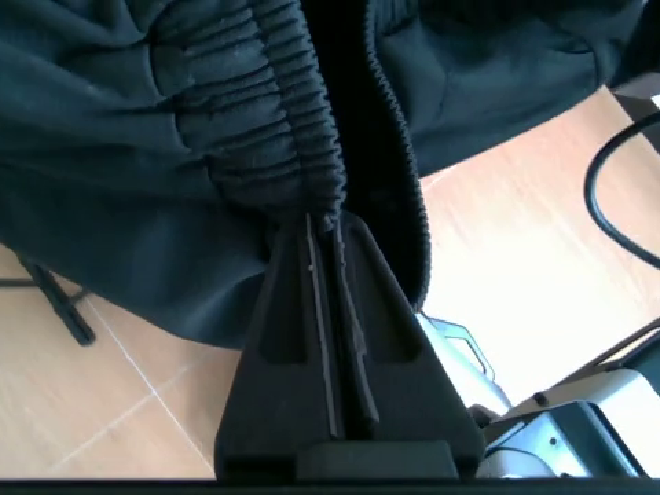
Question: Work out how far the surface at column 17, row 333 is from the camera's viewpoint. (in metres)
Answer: about 1.17 metres

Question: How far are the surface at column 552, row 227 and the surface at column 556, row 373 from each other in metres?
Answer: about 0.44 metres

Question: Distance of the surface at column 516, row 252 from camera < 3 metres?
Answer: yes

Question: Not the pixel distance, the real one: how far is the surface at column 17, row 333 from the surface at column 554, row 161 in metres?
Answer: about 1.69 metres

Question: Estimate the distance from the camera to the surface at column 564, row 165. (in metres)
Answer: about 1.48 metres

